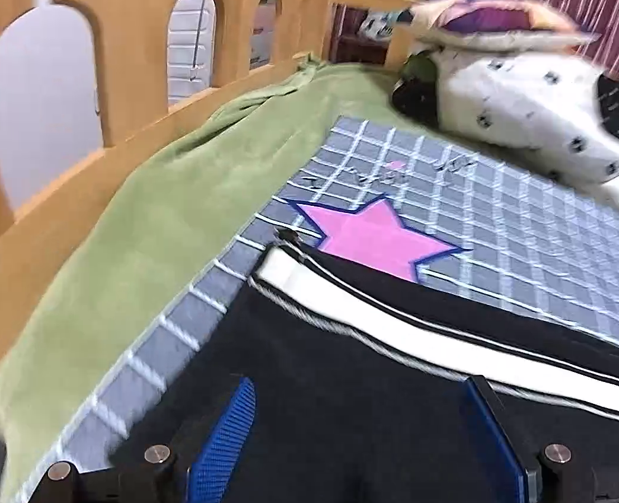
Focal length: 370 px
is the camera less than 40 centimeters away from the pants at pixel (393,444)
Yes.
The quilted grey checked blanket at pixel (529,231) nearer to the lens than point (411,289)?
No.
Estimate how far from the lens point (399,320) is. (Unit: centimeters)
25.1 centimeters.
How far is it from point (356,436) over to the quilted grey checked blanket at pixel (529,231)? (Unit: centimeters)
35.8 centimeters.
